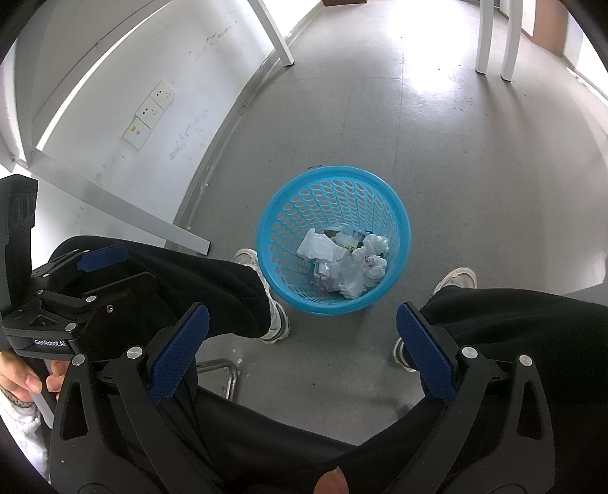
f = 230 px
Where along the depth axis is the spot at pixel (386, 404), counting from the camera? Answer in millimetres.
I'd estimate 461 millimetres.
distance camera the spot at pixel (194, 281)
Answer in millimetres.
Close to 350 millimetres.
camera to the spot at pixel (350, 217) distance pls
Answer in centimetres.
About 56.7 centimetres from the camera.
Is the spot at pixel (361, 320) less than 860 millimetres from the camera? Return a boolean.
True
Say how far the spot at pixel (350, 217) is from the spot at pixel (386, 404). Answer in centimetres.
Roughly 50.0 centimetres.
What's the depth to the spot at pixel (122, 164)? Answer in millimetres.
It's roughly 542 millimetres from the lens.
